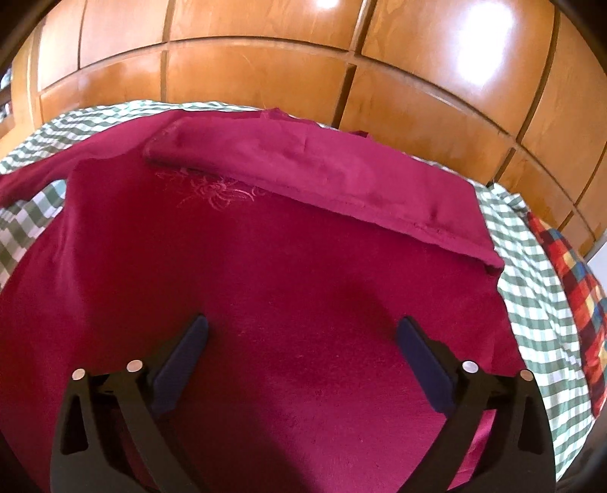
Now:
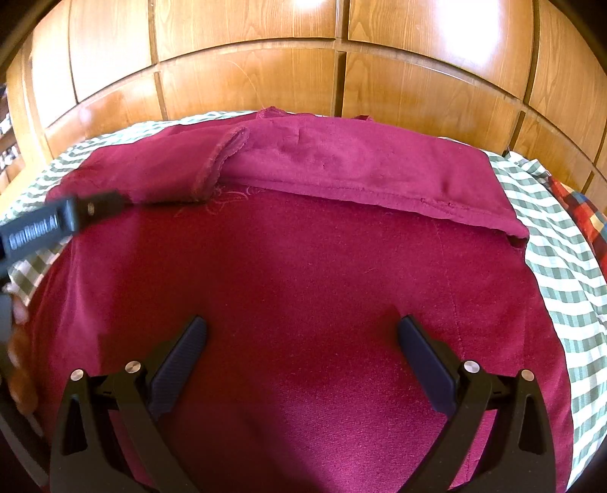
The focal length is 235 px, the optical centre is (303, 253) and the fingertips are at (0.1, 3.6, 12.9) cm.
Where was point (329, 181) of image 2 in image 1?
[333, 194]
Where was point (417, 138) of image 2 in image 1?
[413, 164]
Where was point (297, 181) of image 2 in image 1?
[303, 190]
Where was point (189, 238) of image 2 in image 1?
[192, 230]
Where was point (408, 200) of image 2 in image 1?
[403, 222]
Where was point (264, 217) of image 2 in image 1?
[269, 219]
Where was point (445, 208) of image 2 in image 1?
[434, 234]
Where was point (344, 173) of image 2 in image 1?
[347, 188]
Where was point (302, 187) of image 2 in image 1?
[308, 196]
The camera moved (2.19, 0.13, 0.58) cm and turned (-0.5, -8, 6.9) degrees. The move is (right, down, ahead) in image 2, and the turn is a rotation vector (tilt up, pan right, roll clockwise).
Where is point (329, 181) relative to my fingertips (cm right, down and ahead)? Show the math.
Same point in image 1: (333, 194)
Lens distortion: small
With the camera's turn undone = (333, 194) rotated by (0.5, 8, -6.9) degrees = (359, 185)
Shift in x = 359 - 329 = 30 px
Pixels from centre = 359 - 303 = 56 px
Depth = (focal length * move right - pixels from centre * move ahead) / shift = (235 * 2.19 - 56 * 0.58) / 30 = (514.65 - 32.48) / 30 = 482.17 / 30 = 16.1 cm
Right of the camera: about 1.8 cm
Down from the camera: about -5.2 cm
From the fingertips = (right, down, depth) - fingertips = (1.8, -5.2, 16.1) - (0.1, 3.6, 12.9) = (1.7, -8.8, 3.2) cm
Between the fingers? no
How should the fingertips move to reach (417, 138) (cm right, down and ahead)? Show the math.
Same point in image 1: (413, 164)
Lens distortion: too large to triangulate
Depth: about 21.1 cm
Right of the camera: about 12.4 cm
Down from the camera: about -12.6 cm
From the fingertips = (right, down, depth) - fingertips = (12.4, -12.6, 21.1) - (0.1, 3.6, 12.9) = (12.3, -16.2, 8.2) cm
Between the fingers? no
